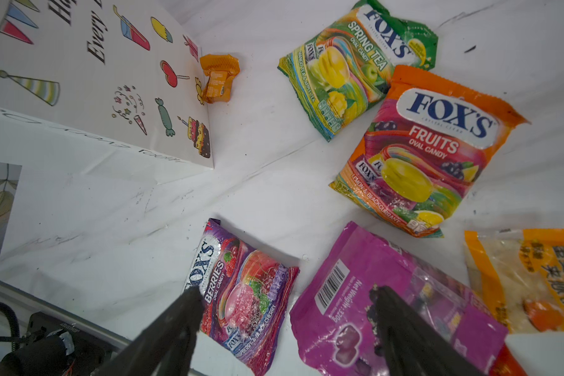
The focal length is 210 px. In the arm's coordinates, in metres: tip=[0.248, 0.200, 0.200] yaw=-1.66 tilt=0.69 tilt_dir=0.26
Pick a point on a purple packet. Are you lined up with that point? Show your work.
Purple packet: pixel (333, 315)
Going straight down, the gripper lands at: (328, 248)
Error right in the image ≈ 0.010 m
Error up in the image ≈ -0.047 m
Image right, in the arm's axes = (cos(yaw), sin(yaw)) = (cos(-1.66), sin(-1.66)) = (-0.089, -0.996)
Image up, in the arm's axes = (-sin(yaw), cos(yaw)) = (0.996, -0.089)
Move = error right × image right + error up × image up = 0.010 × (-0.089, -0.996) + (-0.047) × (0.996, -0.089) = (-0.048, -0.006) m
Goal = tip + move = (0.248, 0.200) + (-0.048, -0.006) = (0.200, 0.194) m
Distance to move = √((-0.048)² + (-0.006)²) = 0.048 m
Lined up (within 0.02 m)? 0.048 ≥ 0.02, so no
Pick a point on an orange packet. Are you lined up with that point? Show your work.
Orange packet: pixel (220, 67)
Going straight down, the gripper lands at: (328, 248)
Error right in the image ≈ -0.156 m
Error up in the image ≈ 0.254 m
Image right, in the arm's axes = (cos(yaw), sin(yaw)) = (cos(-1.66), sin(-1.66)) = (-0.089, -0.996)
Image up, in the arm's axes = (-sin(yaw), cos(yaw)) = (0.996, -0.089)
Move = error right × image right + error up × image up = -0.156 × (-0.089, -0.996) + 0.254 × (0.996, -0.089) = (0.267, 0.133) m
Goal = tip + move = (0.248, 0.200) + (0.267, 0.133) = (0.515, 0.333) m
Distance to move = √(0.267² + 0.133²) = 0.298 m
Lined up (within 0.02 m)? 0.298 ≥ 0.02, so no
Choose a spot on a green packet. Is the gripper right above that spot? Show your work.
Green packet: pixel (337, 71)
Going straight down, the gripper lands at: (328, 248)
Error right in the image ≈ 0.021 m
Error up in the image ≈ 0.209 m
Image right, in the arm's axes = (cos(yaw), sin(yaw)) = (cos(-1.66), sin(-1.66)) = (-0.089, -0.996)
Image up, in the arm's axes = (-sin(yaw), cos(yaw)) = (0.996, -0.089)
Move = error right × image right + error up × image up = 0.021 × (-0.089, -0.996) + 0.209 × (0.996, -0.089) = (0.206, -0.040) m
Goal = tip + move = (0.248, 0.200) + (0.206, -0.040) = (0.454, 0.160) m
Distance to move = √(0.206² + (-0.040)²) = 0.210 m
Lined up (within 0.02 m)? 0.210 ≥ 0.02, so no
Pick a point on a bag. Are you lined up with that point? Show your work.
Bag: pixel (440, 128)
Going straight down, the gripper lands at: (328, 248)
Error right in the image ≈ 0.121 m
Error up in the image ≈ 0.120 m
Image right, in the arm's axes = (cos(yaw), sin(yaw)) = (cos(-1.66), sin(-1.66)) = (-0.089, -0.996)
Image up, in the arm's axes = (-sin(yaw), cos(yaw)) = (0.996, -0.089)
Move = error right × image right + error up × image up = 0.121 × (-0.089, -0.996) + 0.120 × (0.996, -0.089) = (0.109, -0.131) m
Goal = tip + move = (0.248, 0.200) + (0.109, -0.131) = (0.357, 0.069) m
Distance to move = √(0.109² + (-0.131)²) = 0.170 m
Lined up (within 0.02 m)? 0.170 ≥ 0.02, so no
